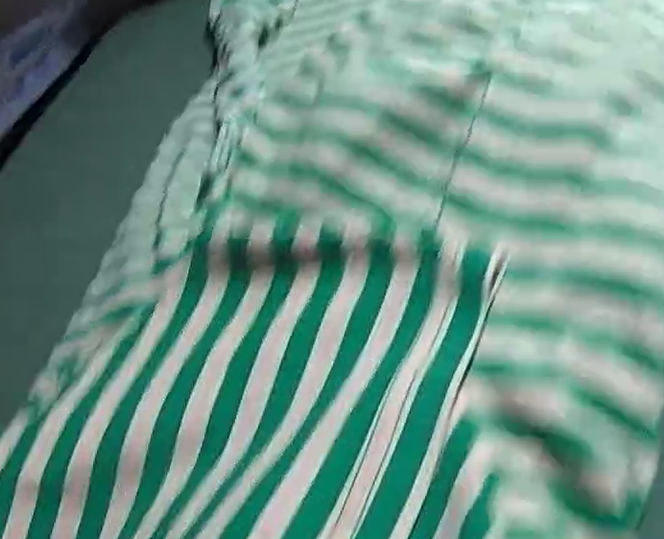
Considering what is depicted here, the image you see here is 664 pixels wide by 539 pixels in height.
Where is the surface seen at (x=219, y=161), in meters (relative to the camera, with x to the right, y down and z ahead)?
(-0.054, -0.053, 0.342)

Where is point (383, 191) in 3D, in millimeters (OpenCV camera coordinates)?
(20, -32, 286)

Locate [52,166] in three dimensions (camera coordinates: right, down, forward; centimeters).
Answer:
(-20.7, -8.3, 50.4)

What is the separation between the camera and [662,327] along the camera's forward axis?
0.634 feet

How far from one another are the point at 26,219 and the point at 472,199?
34.6cm

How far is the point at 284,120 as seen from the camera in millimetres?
334

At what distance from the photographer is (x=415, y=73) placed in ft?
1.006

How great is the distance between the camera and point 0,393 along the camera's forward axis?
14.00 inches

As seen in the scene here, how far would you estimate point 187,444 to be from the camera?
0.226 metres

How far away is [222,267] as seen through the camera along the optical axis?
0.276 meters

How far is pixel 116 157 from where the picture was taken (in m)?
0.456

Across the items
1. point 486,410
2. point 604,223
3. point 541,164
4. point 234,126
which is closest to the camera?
point 486,410

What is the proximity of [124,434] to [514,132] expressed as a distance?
17.6 cm

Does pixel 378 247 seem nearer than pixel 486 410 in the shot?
No

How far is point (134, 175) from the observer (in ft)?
1.406

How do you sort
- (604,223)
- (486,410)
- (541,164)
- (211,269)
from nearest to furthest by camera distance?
(486,410) → (604,223) → (541,164) → (211,269)

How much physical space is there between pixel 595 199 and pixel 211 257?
0.146 metres

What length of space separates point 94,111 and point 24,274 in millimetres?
165

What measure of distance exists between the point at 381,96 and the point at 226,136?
9.0 cm

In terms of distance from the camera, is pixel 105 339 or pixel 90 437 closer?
pixel 90 437

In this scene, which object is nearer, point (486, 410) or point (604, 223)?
point (486, 410)

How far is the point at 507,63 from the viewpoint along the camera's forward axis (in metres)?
0.271

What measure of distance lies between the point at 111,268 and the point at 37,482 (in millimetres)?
136
